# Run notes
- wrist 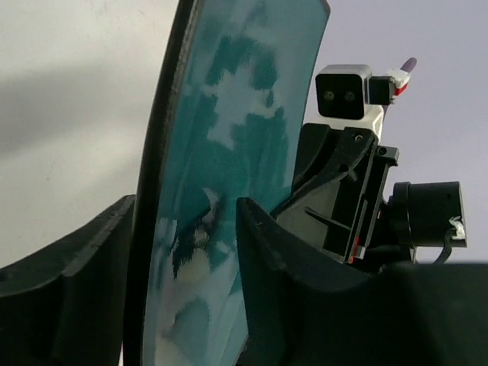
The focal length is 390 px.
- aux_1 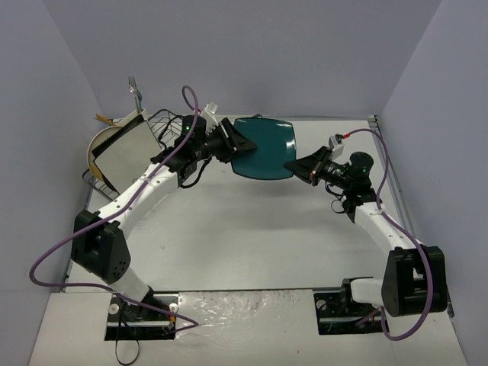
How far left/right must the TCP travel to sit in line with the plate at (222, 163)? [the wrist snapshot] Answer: right 0.5 inches
